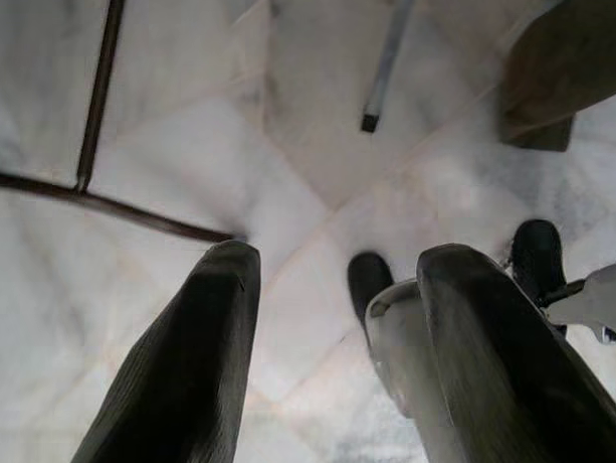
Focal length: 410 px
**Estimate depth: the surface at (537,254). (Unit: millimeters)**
612 millimeters

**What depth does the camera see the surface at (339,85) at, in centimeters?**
62.8 centimeters

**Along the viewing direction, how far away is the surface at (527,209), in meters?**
0.632 meters

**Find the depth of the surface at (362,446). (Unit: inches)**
26.6 inches

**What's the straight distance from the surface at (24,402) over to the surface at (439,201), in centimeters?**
76.8 centimeters

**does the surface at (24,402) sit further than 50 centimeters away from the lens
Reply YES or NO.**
YES

